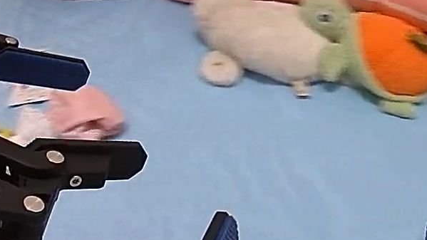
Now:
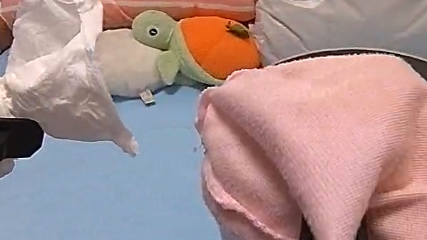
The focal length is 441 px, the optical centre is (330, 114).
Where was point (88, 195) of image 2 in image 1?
[209, 185]
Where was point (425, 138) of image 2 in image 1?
moved
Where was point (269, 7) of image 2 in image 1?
out of view
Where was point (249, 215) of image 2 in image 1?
moved
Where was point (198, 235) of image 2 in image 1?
out of view
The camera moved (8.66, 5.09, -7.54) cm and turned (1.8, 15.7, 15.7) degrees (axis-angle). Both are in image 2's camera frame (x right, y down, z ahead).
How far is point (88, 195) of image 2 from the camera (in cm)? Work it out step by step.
Same point in image 1: (209, 185)
Lens distortion: too large to triangulate
Depth ~ 57.1 cm
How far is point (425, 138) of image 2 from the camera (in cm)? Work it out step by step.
Same point in image 1: it moved, so can't triangulate
Depth ~ 11.7 cm
